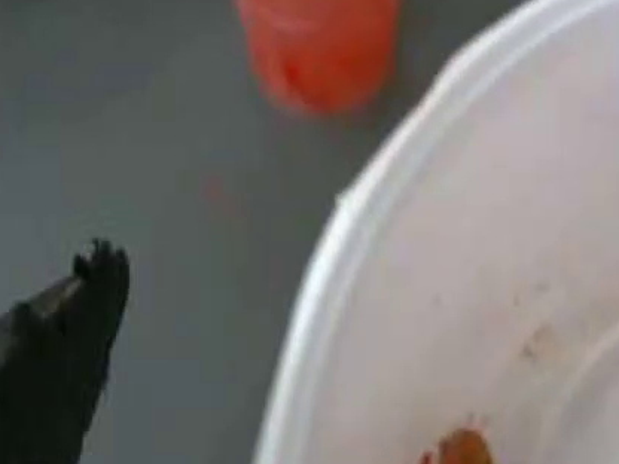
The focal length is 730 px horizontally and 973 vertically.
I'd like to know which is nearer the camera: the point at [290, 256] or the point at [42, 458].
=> Of the point at [290, 256] and the point at [42, 458], the one in front from the camera's view is the point at [42, 458].
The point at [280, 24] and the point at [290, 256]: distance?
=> From the point at [280, 24] to the point at [290, 256] it is 6.2 cm.
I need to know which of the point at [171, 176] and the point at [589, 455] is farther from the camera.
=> Of the pair the point at [171, 176] and the point at [589, 455], the one farther out is the point at [171, 176].
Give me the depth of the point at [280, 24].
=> The camera sees the point at [280, 24] at a depth of 24.6 cm.
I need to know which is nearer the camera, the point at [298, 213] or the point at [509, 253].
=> In the comparison between the point at [298, 213] and the point at [509, 253], the closer to the camera is the point at [509, 253].
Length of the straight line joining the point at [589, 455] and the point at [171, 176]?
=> The 3D distance between the point at [589, 455] and the point at [171, 176] comes to 17.2 cm.
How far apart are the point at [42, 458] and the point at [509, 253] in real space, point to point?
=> The Euclidean distance from the point at [42, 458] to the point at [509, 253] measures 12.9 cm.
